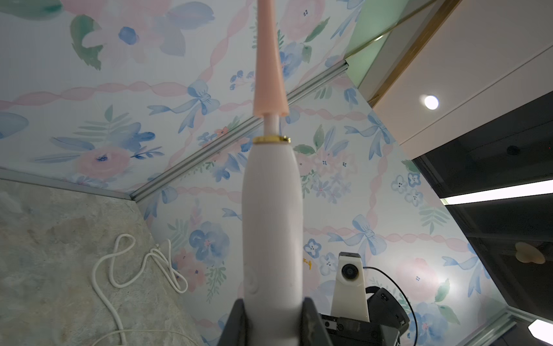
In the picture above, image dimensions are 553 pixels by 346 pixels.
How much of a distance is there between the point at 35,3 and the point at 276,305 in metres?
0.436

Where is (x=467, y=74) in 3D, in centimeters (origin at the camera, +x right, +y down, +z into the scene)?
(125.8, -60.5, 147.8)

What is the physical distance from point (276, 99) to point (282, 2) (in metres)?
0.522

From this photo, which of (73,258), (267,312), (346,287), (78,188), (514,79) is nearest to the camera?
(267,312)

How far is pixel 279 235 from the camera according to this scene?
72 mm

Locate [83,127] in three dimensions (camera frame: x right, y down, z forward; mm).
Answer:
(-404, -89, 457)

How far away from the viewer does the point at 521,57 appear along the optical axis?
122.6cm

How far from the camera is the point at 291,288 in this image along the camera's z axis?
73 millimetres

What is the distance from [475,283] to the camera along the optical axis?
717 mm

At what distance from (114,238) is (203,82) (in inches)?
17.36

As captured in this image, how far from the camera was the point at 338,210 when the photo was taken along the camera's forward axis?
2.551 ft

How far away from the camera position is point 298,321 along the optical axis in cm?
7.7

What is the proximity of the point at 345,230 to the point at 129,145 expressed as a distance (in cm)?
71.0

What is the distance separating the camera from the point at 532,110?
1.928m

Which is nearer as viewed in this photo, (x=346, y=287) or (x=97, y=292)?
(x=346, y=287)

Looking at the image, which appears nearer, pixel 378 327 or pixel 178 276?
pixel 378 327

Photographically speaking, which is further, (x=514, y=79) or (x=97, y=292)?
(x=514, y=79)

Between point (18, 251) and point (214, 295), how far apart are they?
523 mm

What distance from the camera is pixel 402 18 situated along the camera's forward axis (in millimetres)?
1164

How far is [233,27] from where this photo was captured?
47.6 cm

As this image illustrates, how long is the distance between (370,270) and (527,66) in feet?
4.697

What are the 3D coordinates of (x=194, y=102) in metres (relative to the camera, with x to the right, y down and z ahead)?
(-0.223, -0.177, 0.597)

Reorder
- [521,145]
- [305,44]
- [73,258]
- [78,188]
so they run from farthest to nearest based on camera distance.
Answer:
1. [521,145]
2. [305,44]
3. [78,188]
4. [73,258]
